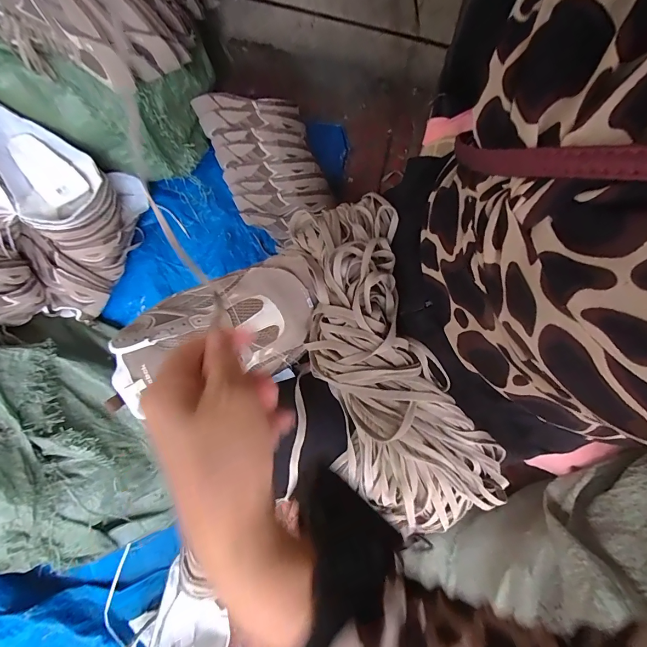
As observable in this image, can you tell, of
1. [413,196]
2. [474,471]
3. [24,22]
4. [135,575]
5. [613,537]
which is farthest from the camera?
[135,575]

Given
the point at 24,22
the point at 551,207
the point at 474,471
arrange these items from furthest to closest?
the point at 24,22 → the point at 474,471 → the point at 551,207

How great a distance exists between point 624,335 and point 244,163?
830 millimetres

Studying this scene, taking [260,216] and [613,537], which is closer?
[613,537]

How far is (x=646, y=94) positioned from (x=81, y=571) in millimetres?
1123

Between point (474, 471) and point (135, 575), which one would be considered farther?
point (135, 575)

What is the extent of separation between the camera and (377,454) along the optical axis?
342 mm

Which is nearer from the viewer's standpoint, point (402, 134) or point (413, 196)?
point (413, 196)

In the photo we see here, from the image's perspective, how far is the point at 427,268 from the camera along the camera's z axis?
301 millimetres

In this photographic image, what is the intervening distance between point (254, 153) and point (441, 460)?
74.9cm

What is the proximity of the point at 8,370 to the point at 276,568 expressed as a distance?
810mm

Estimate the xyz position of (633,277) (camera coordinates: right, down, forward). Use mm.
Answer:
(121, -18, 144)

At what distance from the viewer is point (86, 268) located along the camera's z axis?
835mm

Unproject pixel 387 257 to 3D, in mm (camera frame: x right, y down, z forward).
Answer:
(64, -66, 366)

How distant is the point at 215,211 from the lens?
93.8 centimetres

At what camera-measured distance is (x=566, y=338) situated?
159 millimetres

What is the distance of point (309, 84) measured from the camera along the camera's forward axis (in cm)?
91.6

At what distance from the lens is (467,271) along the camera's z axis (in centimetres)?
25.4

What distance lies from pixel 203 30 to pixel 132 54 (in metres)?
0.28

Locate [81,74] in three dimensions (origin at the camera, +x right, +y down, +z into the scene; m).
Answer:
(-0.440, -0.453, 0.667)

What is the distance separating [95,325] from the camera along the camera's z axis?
88.8 cm

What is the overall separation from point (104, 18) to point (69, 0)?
0.05 m

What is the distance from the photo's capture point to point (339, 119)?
3.066 ft
